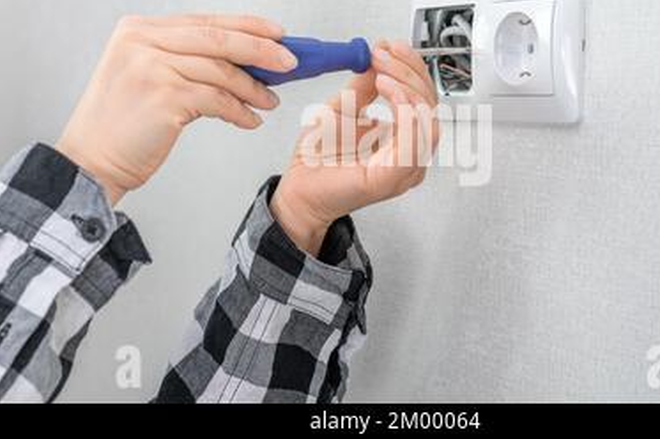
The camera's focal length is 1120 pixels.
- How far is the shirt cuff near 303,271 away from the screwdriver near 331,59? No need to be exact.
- 167mm
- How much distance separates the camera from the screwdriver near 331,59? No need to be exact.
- 824mm
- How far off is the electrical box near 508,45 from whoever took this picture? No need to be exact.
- 847mm
